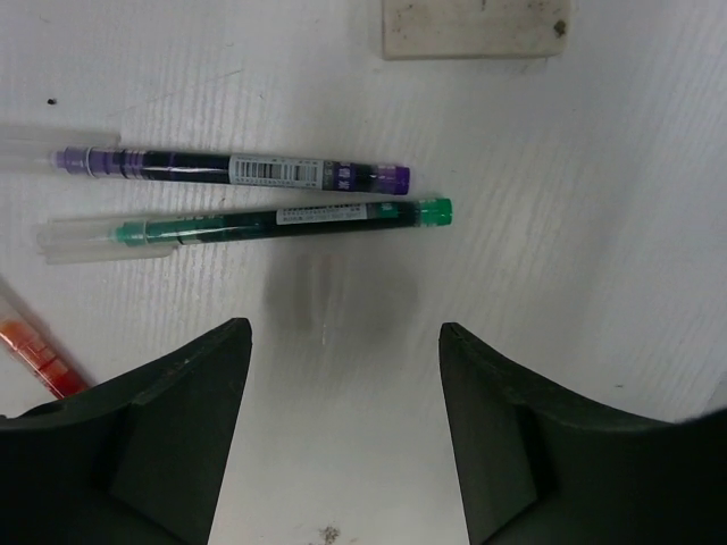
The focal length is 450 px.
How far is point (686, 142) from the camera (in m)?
0.149
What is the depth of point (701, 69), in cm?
14.1
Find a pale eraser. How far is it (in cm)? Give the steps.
Position in the image: (471, 28)
Edges: (382, 30), (568, 30)
Span in pixels = 568 − 382 = 186 px
Actual span ≈ 5.4 cm
Distance from the camera = focal length × actual span / span in pixels = 450 × 5.4 / 186 = 13.1 cm
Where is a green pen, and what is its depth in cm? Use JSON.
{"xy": [284, 219], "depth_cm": 14.6}
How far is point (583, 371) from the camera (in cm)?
17.8
